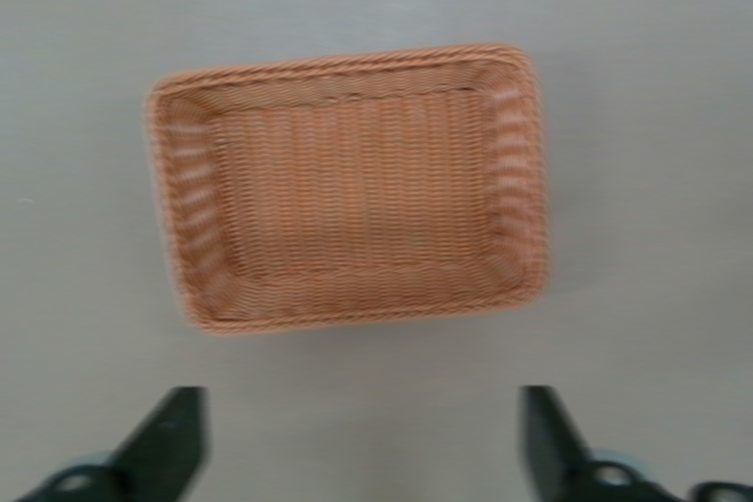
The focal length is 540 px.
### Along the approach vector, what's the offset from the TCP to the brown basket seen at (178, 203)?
31.8 centimetres

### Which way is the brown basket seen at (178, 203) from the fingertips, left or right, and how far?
left by 18.6 centimetres

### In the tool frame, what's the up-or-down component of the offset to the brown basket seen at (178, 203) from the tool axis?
up by 2.6 centimetres

